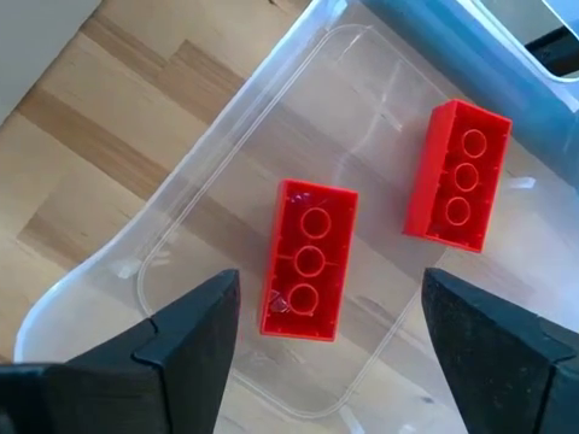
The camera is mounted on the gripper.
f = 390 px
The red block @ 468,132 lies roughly 0.113m from the fingertips.
